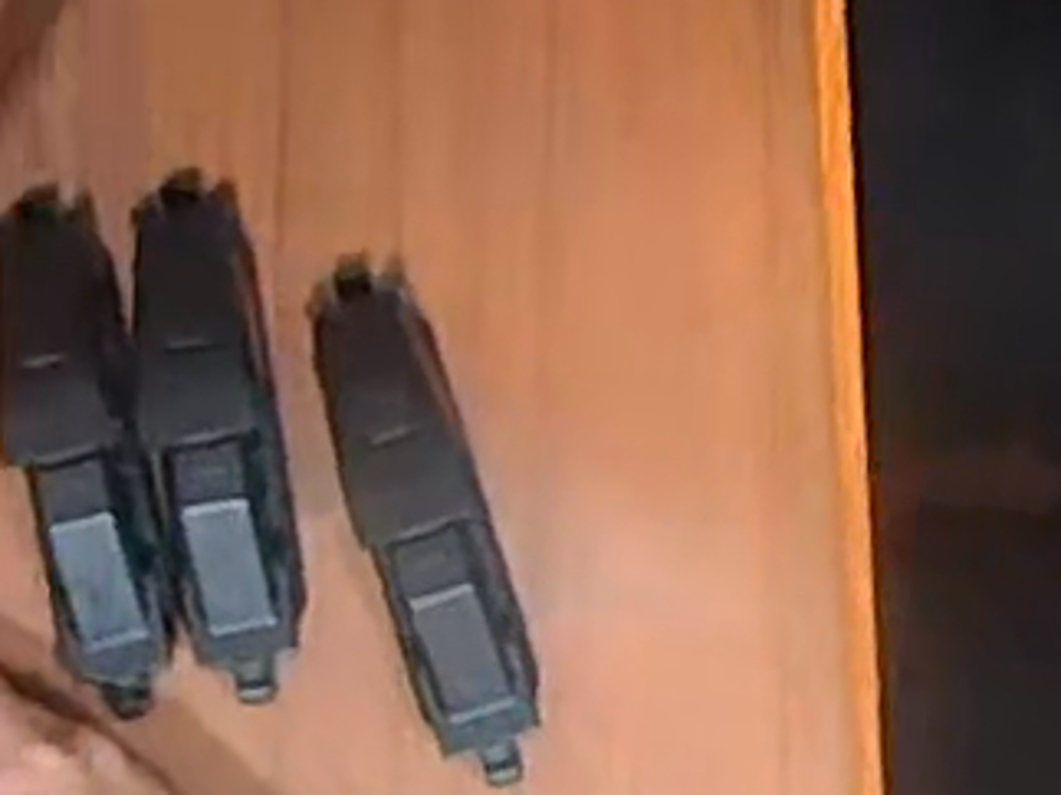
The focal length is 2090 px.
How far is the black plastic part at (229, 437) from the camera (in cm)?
32.5
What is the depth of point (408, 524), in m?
0.31
